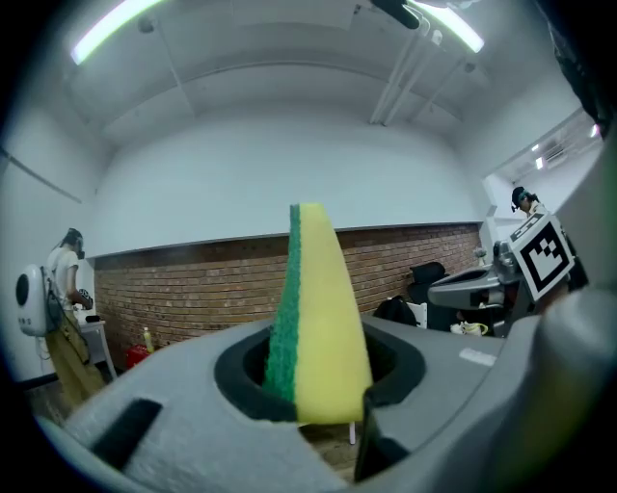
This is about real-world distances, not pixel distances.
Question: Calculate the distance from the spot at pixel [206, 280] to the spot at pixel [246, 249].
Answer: 41.0cm

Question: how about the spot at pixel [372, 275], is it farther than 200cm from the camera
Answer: No

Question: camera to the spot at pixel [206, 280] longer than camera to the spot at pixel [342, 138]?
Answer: No

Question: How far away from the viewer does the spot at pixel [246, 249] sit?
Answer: 107.5cm

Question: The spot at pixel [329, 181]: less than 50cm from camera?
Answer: No

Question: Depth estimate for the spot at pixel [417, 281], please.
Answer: 103.8cm

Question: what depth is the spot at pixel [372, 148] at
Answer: 126.6cm

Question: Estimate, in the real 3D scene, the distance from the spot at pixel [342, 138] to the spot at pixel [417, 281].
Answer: 150.1cm

